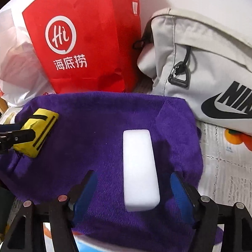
<question>Planning a pinch grasp: is the white sponge block at [139, 170] narrower than the 5.3 centimetres finger gap? (Y/N)</question>
<answer>Y</answer>
<question>How do the red Haidilao bag at [87, 48] and the white Nike bag at [226, 80] compare, which is closer to the camera?</question>
<answer>the white Nike bag</answer>
<question>Tell me which of the purple towel at [99, 126] and the white sponge block at [139, 170] is more distant from the lens.</question>
<answer>the purple towel</answer>
